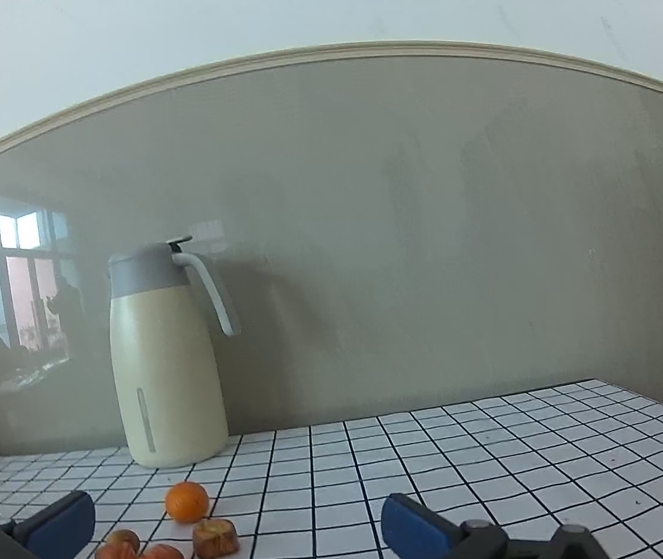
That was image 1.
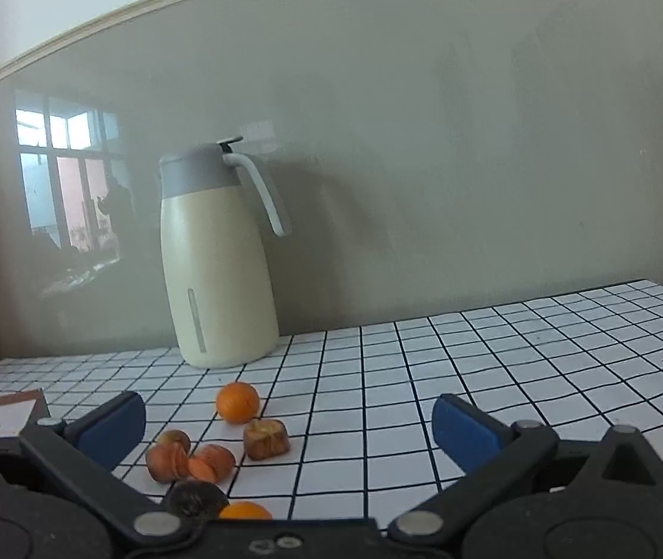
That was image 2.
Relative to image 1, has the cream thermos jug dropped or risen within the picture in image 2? risen
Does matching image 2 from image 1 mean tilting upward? no
